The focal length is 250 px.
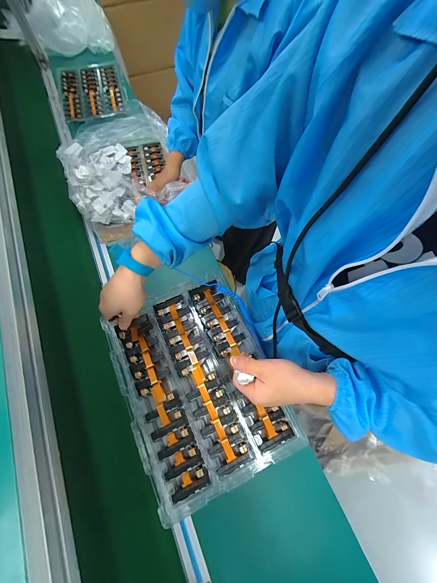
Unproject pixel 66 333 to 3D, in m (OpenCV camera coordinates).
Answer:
(-0.428, 0.118, 0.705)

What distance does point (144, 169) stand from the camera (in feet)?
3.040

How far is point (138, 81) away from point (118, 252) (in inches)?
77.34

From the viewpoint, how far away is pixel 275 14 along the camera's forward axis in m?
0.380

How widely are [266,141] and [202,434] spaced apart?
0.470 metres

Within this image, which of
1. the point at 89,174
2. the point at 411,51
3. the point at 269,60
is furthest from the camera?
the point at 89,174

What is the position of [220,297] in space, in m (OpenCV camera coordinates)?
(0.005, 0.013, 0.553)

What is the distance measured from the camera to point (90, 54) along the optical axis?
116.7 cm

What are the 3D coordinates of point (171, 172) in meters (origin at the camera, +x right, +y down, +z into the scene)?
(-0.155, -0.392, 0.825)

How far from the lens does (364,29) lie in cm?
17.7

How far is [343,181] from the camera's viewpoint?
0.767ft

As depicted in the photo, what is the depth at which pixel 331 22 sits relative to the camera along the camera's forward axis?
7.72 inches

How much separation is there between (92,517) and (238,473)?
0.440 meters

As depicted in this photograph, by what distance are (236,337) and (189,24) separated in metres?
0.723

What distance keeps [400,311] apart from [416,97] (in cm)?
17.2

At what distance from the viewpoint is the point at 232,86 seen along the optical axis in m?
0.522

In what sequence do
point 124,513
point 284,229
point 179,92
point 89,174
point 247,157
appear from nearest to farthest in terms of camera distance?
point 247,157, point 284,229, point 124,513, point 179,92, point 89,174

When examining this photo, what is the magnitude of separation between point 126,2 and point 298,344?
189.7cm

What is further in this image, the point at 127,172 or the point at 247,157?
the point at 127,172

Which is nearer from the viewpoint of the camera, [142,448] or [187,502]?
[187,502]

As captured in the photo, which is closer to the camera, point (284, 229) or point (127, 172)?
point (284, 229)

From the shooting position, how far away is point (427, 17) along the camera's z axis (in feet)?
0.514

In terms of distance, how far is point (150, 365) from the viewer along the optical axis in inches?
19.36
